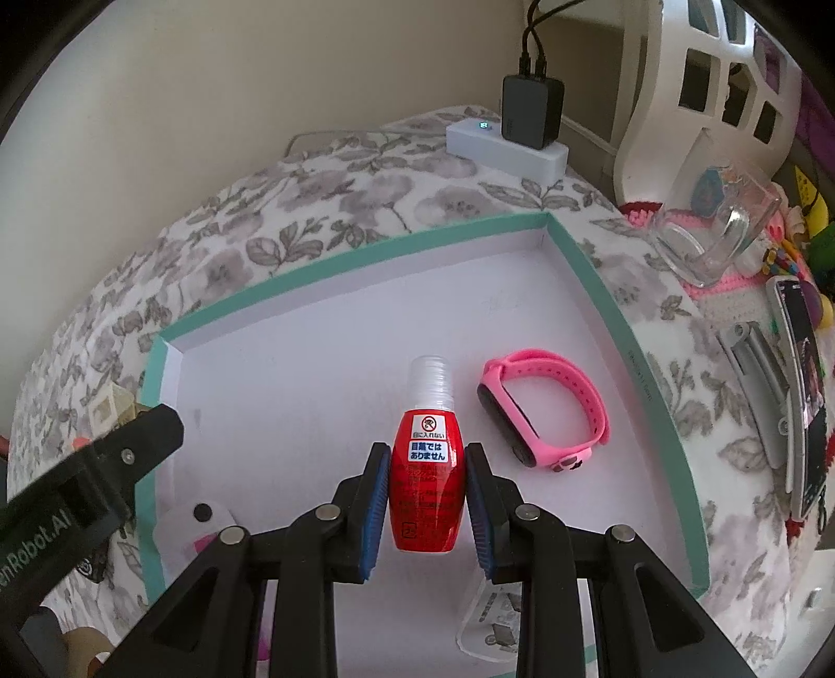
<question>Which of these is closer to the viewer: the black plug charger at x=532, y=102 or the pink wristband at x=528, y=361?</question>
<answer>The pink wristband.</answer>
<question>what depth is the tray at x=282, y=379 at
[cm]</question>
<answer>17.9 cm.</answer>
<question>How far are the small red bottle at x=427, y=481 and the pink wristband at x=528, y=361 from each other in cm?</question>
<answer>7.8 cm.</answer>
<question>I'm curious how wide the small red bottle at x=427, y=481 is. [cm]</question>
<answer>2.5 cm.</answer>
